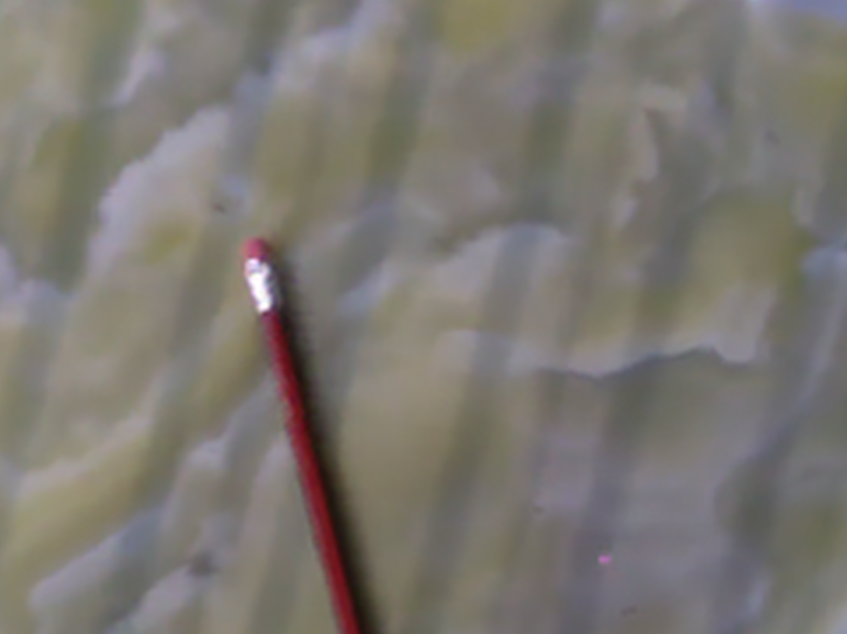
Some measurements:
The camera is 42.1 centimetres above the work surface.
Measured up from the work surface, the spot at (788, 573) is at 0.0 centimetres.
